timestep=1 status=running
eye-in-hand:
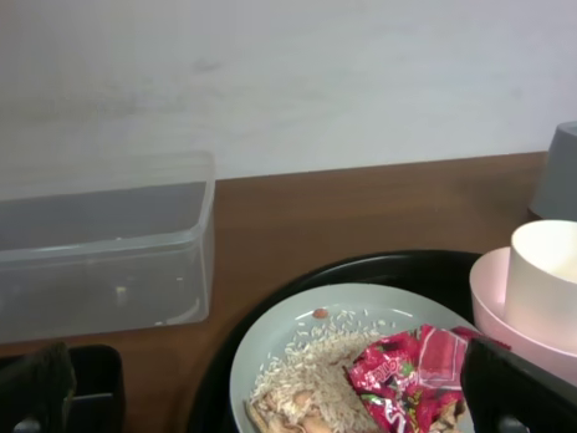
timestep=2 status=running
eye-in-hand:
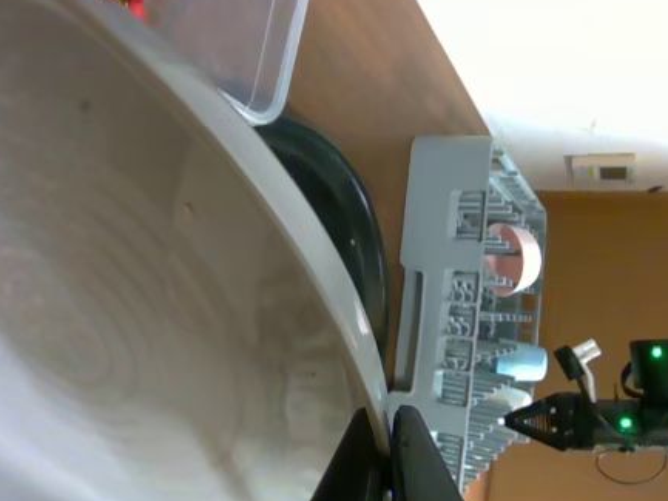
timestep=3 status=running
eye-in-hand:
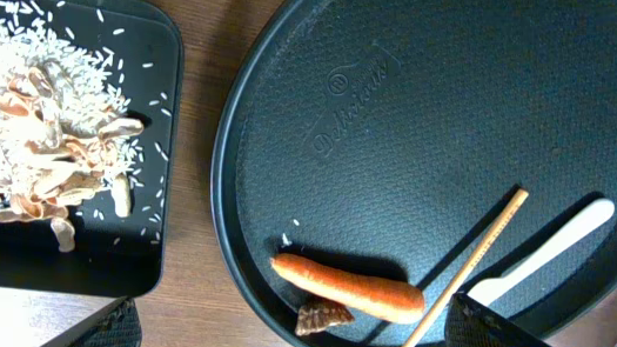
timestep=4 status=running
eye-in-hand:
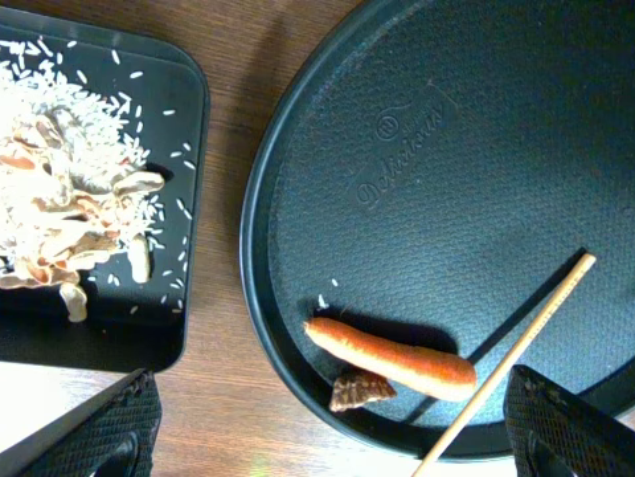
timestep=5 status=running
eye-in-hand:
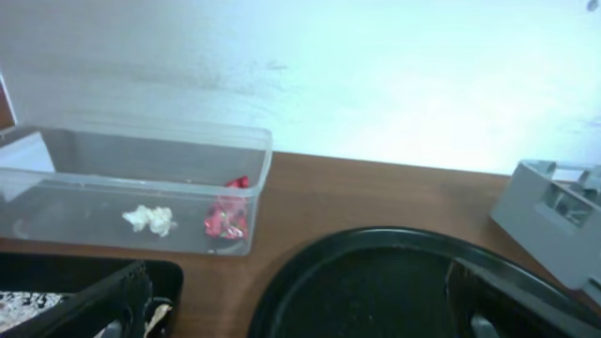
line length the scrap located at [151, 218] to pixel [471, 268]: 31.2 centimeters.
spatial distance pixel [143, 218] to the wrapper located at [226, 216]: 8.8 centimeters.
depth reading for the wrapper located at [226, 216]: 31.9 centimeters.
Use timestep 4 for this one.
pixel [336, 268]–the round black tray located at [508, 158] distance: 13.1 centimeters.
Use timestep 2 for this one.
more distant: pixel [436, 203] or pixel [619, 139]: Pixel [619, 139].
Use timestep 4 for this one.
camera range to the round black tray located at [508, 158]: 26.8 centimeters.
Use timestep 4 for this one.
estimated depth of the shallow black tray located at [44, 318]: 28.0 centimeters.
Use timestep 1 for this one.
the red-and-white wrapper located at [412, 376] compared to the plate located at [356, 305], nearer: The red-and-white wrapper.
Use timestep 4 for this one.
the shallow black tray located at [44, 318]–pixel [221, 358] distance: 11.5 centimeters.
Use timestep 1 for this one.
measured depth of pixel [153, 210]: 47.2 centimeters.
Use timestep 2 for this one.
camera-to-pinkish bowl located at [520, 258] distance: 74.5 centimeters.
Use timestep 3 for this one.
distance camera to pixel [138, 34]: 23.0 centimeters.
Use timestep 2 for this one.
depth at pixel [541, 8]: 59.3 centimeters.
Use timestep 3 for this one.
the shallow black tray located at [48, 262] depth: 25.7 centimeters.
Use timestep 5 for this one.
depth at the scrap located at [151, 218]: 31.8 centimeters.
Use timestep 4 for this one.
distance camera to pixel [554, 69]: 25.0 centimeters.
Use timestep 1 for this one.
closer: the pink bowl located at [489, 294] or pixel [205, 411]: Pixel [205, 411].
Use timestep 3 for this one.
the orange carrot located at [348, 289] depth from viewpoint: 29.6 centimeters.
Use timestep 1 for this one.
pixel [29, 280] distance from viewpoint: 29.7 centimeters.
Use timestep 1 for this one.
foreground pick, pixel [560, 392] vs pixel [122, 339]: Pixel [560, 392].
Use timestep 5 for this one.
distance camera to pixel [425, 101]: 59.5 centimeters.
